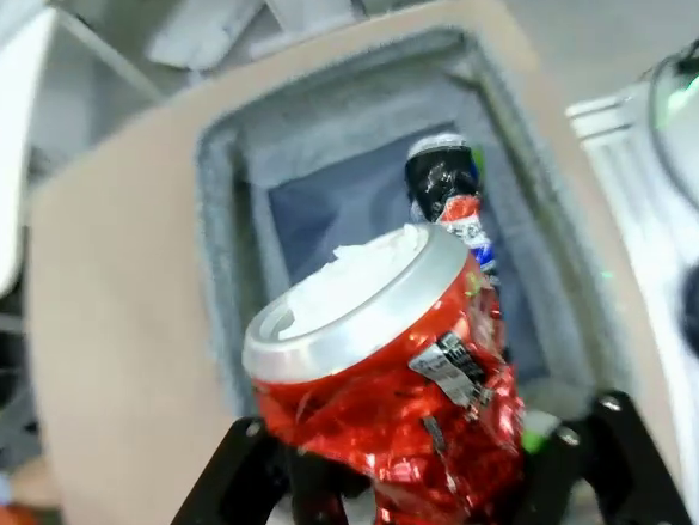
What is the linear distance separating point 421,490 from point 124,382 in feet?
1.160

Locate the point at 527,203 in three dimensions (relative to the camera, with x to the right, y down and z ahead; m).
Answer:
(0.127, -0.042, 0.289)

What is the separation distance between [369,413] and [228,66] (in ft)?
5.547

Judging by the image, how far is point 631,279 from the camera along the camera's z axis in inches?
10.67

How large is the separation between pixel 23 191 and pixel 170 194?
1.049 ft

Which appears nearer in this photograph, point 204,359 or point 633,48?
point 204,359

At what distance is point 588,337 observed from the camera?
251 mm

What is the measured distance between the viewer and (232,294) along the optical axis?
27.2cm

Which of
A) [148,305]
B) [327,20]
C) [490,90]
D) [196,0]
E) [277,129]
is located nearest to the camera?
[490,90]

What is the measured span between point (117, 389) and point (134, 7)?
2.323m

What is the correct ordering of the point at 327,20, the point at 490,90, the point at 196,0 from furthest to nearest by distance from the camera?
the point at 196,0 > the point at 327,20 > the point at 490,90

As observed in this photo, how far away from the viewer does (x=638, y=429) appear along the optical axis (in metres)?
0.088

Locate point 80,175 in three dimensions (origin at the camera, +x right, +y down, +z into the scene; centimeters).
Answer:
(-31.3, -10.3, 43.1)

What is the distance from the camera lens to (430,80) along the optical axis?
308mm

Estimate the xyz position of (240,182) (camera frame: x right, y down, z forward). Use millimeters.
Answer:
(-85, -63, 327)

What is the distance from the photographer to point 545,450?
9.1 cm

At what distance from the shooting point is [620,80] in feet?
3.486

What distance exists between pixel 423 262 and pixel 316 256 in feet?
0.773

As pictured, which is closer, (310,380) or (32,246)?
(310,380)

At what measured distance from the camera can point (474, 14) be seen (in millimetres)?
352

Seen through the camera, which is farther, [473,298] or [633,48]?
[633,48]

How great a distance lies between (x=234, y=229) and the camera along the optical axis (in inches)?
11.82

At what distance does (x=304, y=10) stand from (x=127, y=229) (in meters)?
1.276
